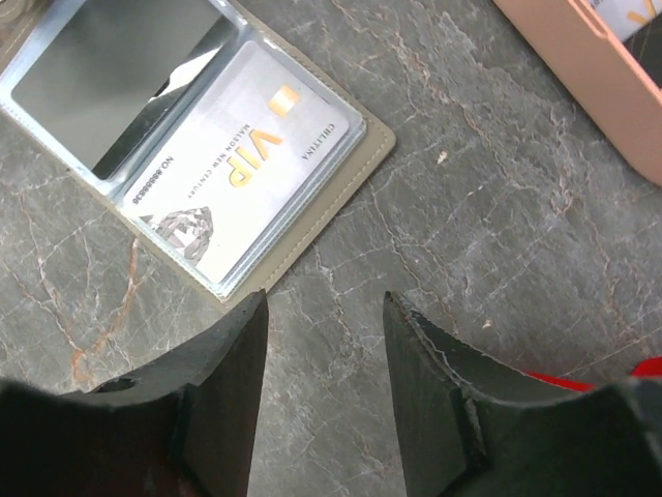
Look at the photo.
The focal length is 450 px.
How long is the white card at <260, 132>, measured along its longest visible side? Round it. Spell it out.
Answer:
nine centimetres
Say the depth of the card holder at <205, 129>. Round it. Spell it out.
Answer:
eighteen centimetres
Set the gripper width for the white card at <260, 132>: how wide is it? Round it. Spell it out.
Answer:
five centimetres
